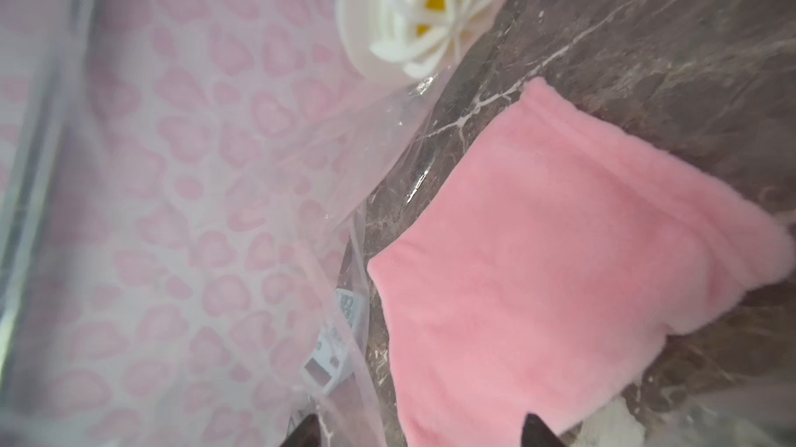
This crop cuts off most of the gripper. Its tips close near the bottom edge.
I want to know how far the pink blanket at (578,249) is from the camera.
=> The depth is 18.4 cm.
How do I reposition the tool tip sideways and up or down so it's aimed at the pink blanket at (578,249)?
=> Correction is 9.8 cm to the right and 1.3 cm up.
